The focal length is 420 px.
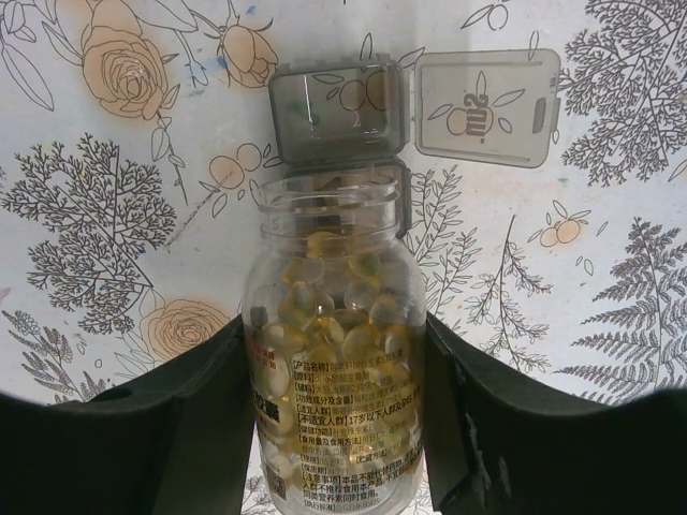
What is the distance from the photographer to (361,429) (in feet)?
0.34

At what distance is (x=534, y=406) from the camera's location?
65mm

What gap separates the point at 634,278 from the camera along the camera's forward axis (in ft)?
0.60

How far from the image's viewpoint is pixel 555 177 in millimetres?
158

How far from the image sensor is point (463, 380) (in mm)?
85

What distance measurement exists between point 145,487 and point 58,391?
0.562 ft

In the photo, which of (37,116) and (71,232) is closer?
(37,116)

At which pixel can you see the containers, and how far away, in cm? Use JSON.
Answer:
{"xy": [338, 107], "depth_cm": 13.9}

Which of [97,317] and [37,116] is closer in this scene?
[37,116]

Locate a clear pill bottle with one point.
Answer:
(333,354)

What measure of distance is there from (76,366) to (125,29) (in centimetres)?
14.4

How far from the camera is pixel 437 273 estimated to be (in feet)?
0.57

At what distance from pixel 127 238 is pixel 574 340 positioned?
0.20 m

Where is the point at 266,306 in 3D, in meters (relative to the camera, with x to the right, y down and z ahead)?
(-0.019, 0.011, 0.106)

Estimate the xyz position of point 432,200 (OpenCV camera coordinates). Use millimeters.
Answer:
(33, -23, 159)

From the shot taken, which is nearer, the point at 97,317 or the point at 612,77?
the point at 612,77

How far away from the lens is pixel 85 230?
158 millimetres

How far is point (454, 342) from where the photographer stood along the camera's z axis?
0.11 m

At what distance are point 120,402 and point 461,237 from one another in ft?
0.44
